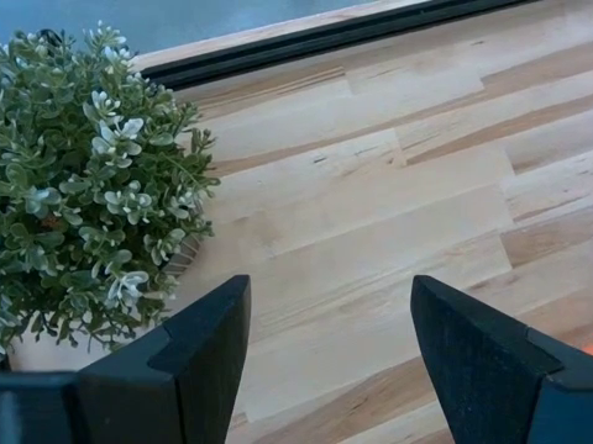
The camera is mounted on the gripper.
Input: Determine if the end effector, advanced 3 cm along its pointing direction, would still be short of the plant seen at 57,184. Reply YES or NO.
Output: YES.
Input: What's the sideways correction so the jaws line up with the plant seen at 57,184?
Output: About 11.2 cm to the left.
